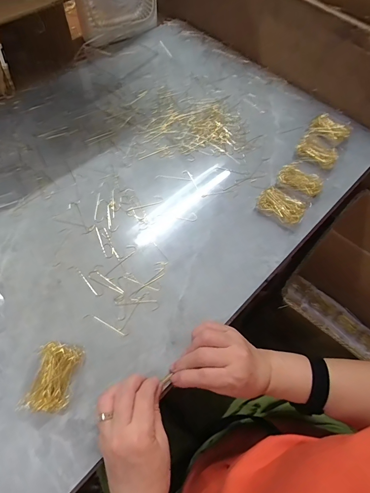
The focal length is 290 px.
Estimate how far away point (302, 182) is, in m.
0.494
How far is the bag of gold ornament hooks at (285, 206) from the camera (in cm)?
47.5
